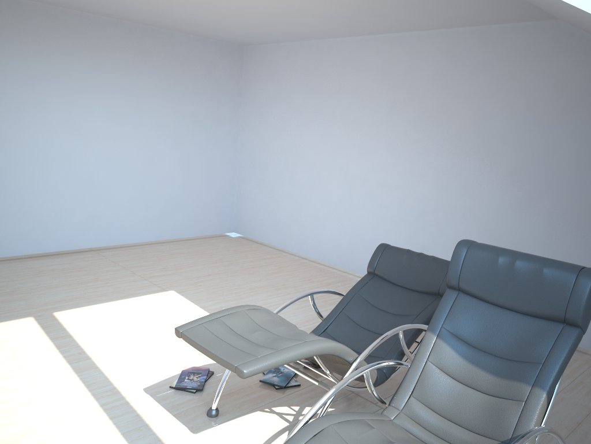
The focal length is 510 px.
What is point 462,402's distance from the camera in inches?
99.9

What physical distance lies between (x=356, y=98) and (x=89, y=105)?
130 inches

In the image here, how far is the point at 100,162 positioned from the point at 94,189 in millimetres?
364

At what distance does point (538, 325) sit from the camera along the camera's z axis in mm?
2548

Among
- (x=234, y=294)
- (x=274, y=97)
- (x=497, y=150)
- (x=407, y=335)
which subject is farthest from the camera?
(x=274, y=97)

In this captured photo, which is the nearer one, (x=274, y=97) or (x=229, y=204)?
(x=274, y=97)

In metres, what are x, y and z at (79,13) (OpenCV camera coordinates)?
(-2.55, -2.47, 6.06)

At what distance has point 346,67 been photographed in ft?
21.0

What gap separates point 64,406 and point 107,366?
56cm

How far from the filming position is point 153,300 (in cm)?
509

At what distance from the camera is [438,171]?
558 centimetres

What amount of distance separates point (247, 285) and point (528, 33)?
3823mm

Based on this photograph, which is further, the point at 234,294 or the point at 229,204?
the point at 229,204

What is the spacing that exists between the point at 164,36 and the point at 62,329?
4.27m

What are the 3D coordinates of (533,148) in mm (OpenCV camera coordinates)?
(2255, -692, 4848)

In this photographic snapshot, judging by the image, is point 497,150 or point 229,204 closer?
point 497,150

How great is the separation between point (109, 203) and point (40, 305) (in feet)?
7.42

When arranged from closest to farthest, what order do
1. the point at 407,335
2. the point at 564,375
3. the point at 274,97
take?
the point at 407,335, the point at 564,375, the point at 274,97

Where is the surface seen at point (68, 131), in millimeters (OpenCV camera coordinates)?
(-2762, -1099, 6225)

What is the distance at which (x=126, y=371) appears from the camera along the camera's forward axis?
3658 mm

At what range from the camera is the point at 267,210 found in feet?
25.2

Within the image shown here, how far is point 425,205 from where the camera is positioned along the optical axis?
5730mm

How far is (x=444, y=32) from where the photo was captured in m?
5.41
